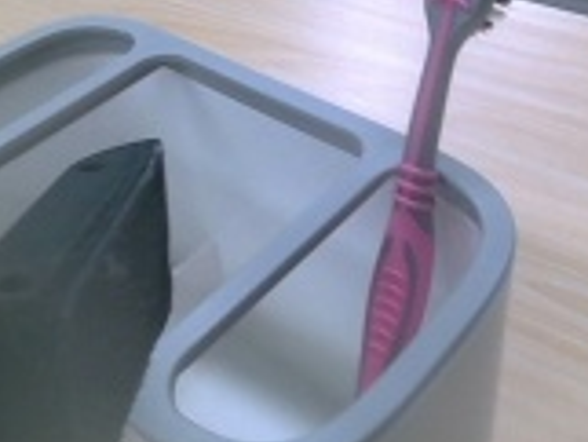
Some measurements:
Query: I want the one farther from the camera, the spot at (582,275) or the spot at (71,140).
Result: the spot at (582,275)
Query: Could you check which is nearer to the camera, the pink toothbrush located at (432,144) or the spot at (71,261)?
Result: the spot at (71,261)
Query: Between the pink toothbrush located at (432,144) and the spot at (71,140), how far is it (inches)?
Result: about 3.8 inches
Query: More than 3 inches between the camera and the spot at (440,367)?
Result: yes
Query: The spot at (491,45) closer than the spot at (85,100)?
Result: no
